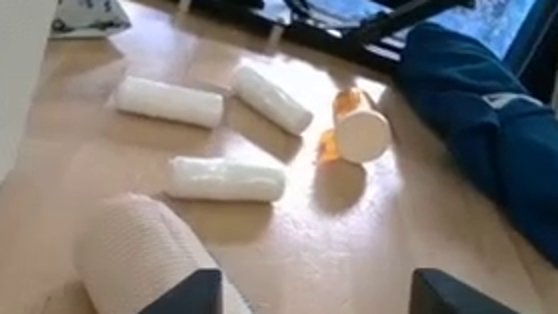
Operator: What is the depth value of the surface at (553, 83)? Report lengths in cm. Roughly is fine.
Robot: The depth is 78 cm.
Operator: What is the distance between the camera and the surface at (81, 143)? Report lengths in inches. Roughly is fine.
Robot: Its depth is about 17 in.
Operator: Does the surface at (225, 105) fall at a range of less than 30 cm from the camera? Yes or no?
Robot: no
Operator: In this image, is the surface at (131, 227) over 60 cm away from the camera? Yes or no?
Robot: no
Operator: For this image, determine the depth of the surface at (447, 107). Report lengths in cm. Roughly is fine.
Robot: I'd say 63 cm.
